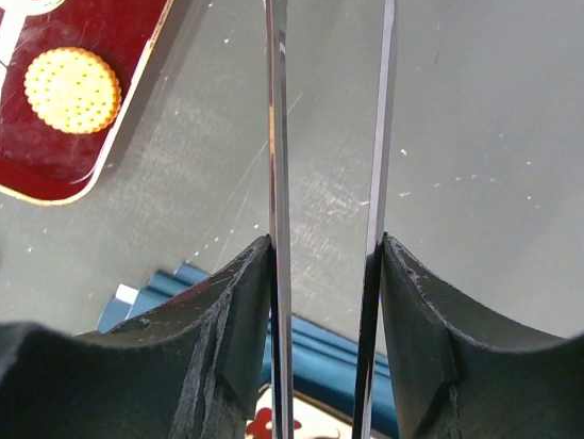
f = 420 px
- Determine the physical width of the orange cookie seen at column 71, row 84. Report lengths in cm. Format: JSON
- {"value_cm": 4.9}
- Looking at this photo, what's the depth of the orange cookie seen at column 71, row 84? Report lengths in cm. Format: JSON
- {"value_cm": 22.9}
